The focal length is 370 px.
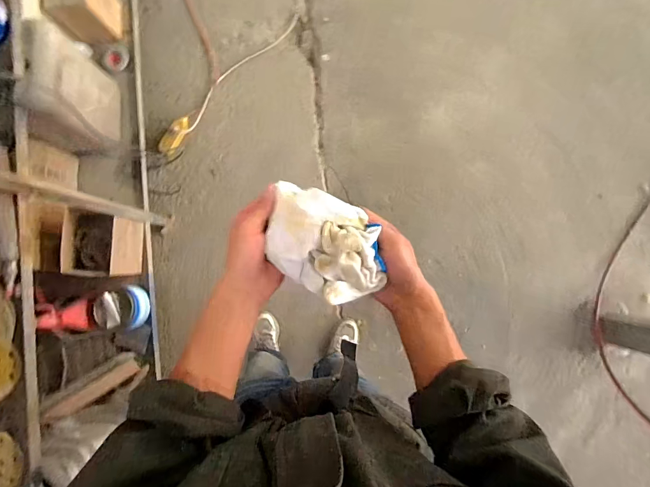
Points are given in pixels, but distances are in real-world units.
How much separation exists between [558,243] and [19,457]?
1.715 metres

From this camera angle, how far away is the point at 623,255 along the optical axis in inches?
54.90

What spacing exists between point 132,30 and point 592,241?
1933 millimetres

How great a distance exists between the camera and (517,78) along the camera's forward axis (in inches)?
57.61

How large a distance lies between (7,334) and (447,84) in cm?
156.6

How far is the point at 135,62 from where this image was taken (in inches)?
56.80

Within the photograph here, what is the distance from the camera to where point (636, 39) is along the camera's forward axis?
4.743ft

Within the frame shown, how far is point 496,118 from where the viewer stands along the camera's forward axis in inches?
57.48

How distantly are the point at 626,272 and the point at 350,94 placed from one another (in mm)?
1264

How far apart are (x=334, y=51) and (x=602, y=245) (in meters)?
1.298

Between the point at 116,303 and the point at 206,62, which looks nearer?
the point at 116,303

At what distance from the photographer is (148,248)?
137.3 centimetres

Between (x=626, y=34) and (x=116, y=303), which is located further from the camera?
(x=626, y=34)

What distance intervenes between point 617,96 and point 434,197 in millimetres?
800

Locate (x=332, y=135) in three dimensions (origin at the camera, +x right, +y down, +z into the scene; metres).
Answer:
(0.030, -0.444, 1.531)

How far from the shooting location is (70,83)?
1120mm

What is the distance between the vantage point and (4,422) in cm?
78.3

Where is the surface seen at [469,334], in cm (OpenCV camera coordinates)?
(54.5, 34.5, 140.6)

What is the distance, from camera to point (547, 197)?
144.6 centimetres

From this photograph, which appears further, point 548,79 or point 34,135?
point 548,79

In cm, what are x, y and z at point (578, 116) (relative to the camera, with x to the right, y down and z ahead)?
(98.9, -49.4, 145.5)
